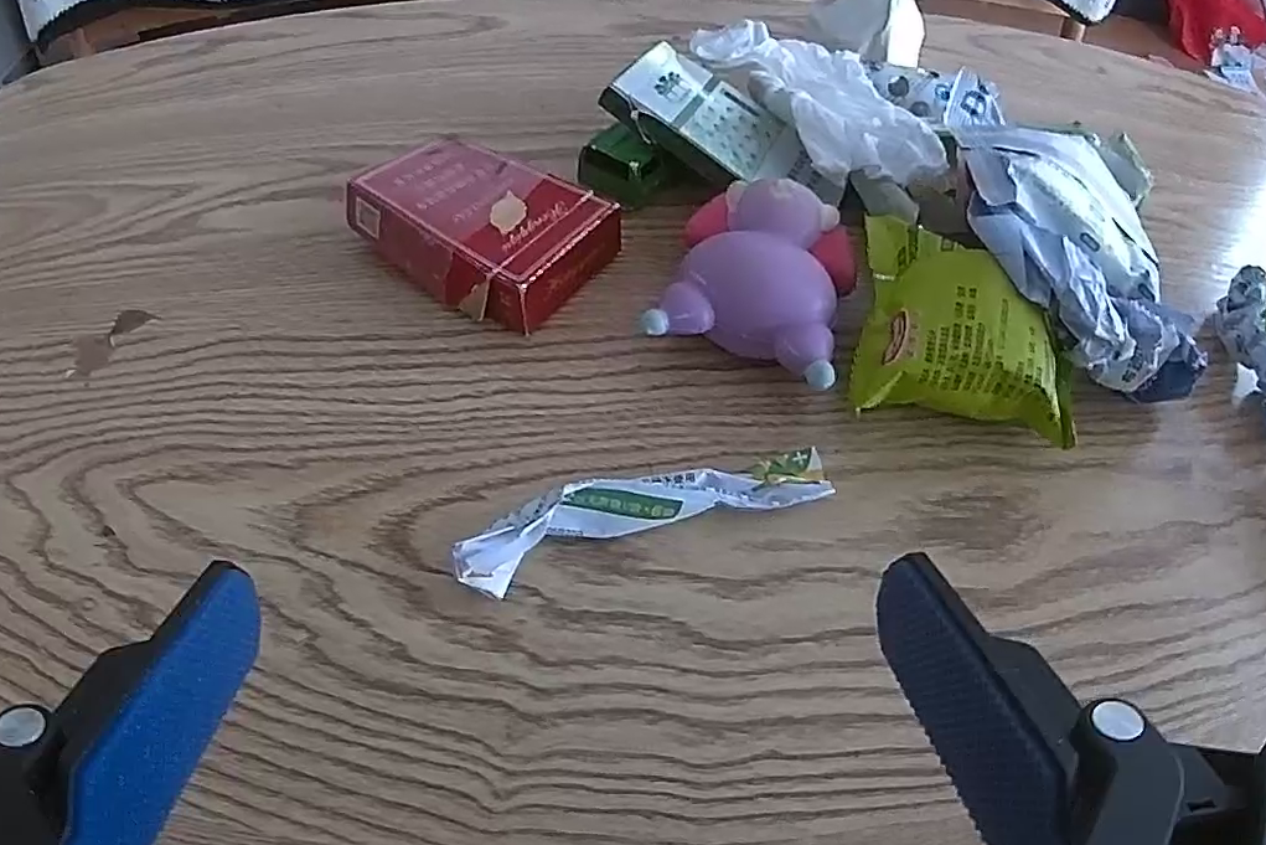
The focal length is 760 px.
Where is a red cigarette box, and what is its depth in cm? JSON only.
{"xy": [484, 235], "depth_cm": 26.4}
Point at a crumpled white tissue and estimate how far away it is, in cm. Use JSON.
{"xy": [843, 104], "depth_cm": 29.0}
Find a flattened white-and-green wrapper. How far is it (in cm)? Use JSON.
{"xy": [641, 510], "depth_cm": 20.7}
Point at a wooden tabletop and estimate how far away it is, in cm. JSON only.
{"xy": [310, 762], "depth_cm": 17.0}
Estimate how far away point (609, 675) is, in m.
0.187
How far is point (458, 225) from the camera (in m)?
0.267
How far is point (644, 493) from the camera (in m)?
0.205
